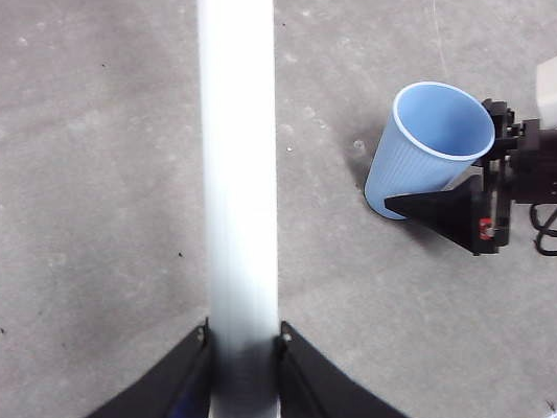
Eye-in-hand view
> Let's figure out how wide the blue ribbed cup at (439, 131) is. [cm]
Best guess: 7.6 centimetres.
